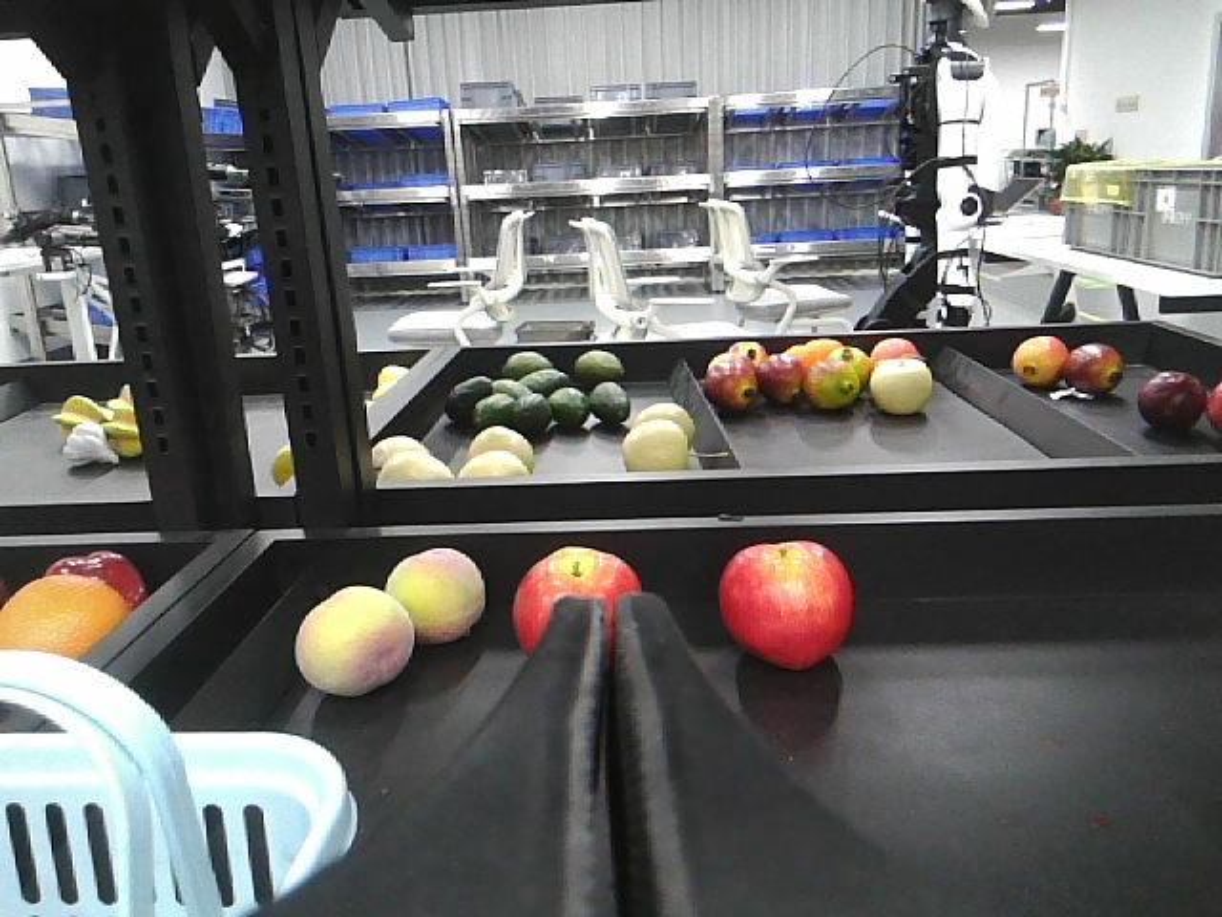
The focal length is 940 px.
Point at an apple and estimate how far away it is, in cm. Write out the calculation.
Position in the image: (787, 593)
Opposite edges: (720, 605), (854, 605)
Apparent size = 854 - 720 = 134 px
True size: about 9.7 cm
Distance from the camera = focal length * true size / apparent size = 940 * 9.7 / 134 = 68.0 cm
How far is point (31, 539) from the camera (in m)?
0.859
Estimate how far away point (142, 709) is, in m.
0.248
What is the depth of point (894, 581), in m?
0.803
